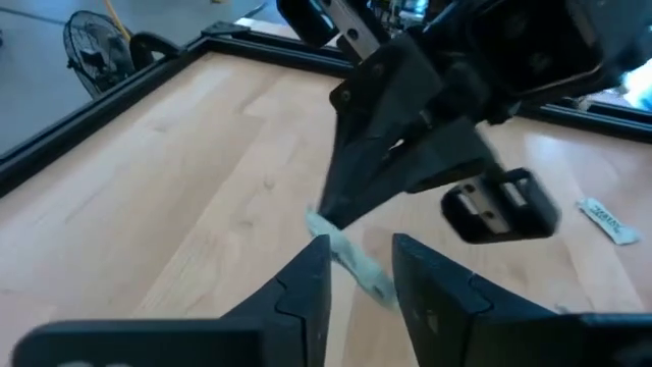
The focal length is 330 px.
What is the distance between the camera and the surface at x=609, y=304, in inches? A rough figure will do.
Around 10 in

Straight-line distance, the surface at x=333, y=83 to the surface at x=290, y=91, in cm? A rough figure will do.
Around 7 cm

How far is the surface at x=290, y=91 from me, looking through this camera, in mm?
Around 461 mm

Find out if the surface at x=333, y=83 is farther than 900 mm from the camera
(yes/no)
No

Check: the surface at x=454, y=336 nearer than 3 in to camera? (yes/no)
Yes

